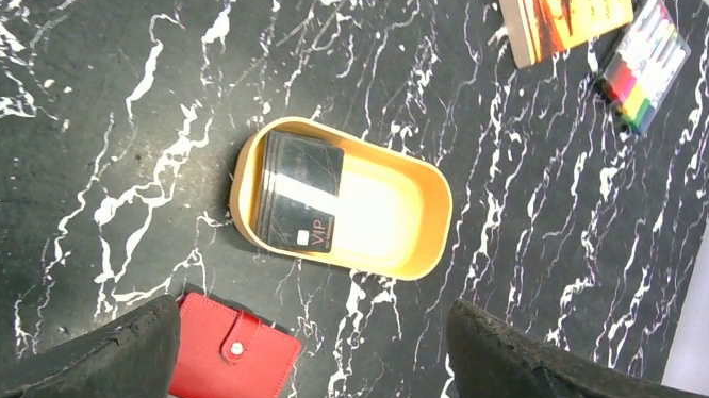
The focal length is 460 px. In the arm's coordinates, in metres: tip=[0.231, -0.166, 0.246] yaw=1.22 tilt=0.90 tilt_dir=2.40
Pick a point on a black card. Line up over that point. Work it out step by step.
Black card: pixel (302, 162)
Spot straight below the gripper: (183, 258)
Offset right in the image ≈ 0.085 m
Offset up in the image ≈ 0.075 m
Image right, in the arm's axes = (cos(yaw), sin(yaw)) = (cos(1.22), sin(1.22)) = (0.344, 0.939)
Image up, in the arm's axes = (-sin(yaw), cos(yaw)) = (-0.939, 0.344)
Move = offset right · image right + offset up · image up = 0.085 · (0.344, 0.939) + 0.075 · (-0.939, 0.344) = (-0.041, 0.106) m
New position = tip + move = (0.231, -0.166) + (-0.041, 0.106) = (0.190, -0.060) m
Length of the move = √((-0.041)² + 0.106²) = 0.114 m
Lined up before moving (within 0.02 m)? 0.114 ≥ 0.02, so no
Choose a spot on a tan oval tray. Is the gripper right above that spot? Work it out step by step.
Tan oval tray: pixel (394, 215)
Spot straight below the gripper: (183, 258)
Offset right in the image ≈ 0.189 m
Offset up in the image ≈ 0.036 m
Image right, in the arm's axes = (cos(yaw), sin(yaw)) = (cos(1.22), sin(1.22)) = (0.344, 0.939)
Image up, in the arm's axes = (-sin(yaw), cos(yaw)) = (-0.939, 0.344)
Move = offset right · image right + offset up · image up = 0.189 · (0.344, 0.939) + 0.036 · (-0.939, 0.344) = (0.031, 0.190) m
New position = tip + move = (0.231, -0.166) + (0.031, 0.190) = (0.262, 0.024) m
Length of the move = √(0.031² + 0.190²) = 0.193 m
Lined up (within 0.02 m)? 0.193 ≥ 0.02, so no
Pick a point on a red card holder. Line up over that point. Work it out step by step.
Red card holder: pixel (237, 355)
Spot straight below the gripper: (183, 258)
Offset right in the image ≈ 0.036 m
Offset up in the image ≈ -0.075 m
Image right, in the arm's axes = (cos(yaw), sin(yaw)) = (cos(1.22), sin(1.22)) = (0.344, 0.939)
Image up, in the arm's axes = (-sin(yaw), cos(yaw)) = (-0.939, 0.344)
Move = offset right · image right + offset up · image up = 0.036 · (0.344, 0.939) + (-0.075) · (-0.939, 0.344) = (0.083, 0.008) m
New position = tip + move = (0.231, -0.166) + (0.083, 0.008) = (0.314, -0.158) m
Length of the move = √(0.083² + 0.008²) = 0.083 m
Lined up before moving (within 0.02 m)? 0.083 ≥ 0.02, so no
